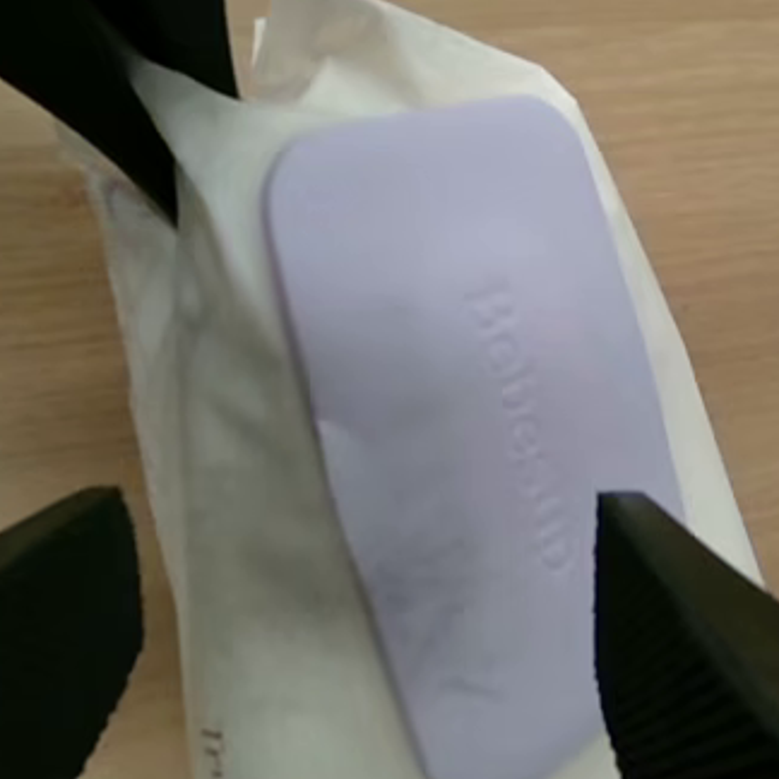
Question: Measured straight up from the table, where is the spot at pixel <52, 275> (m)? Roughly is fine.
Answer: 0.00

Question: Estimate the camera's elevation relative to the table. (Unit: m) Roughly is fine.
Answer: 0.24

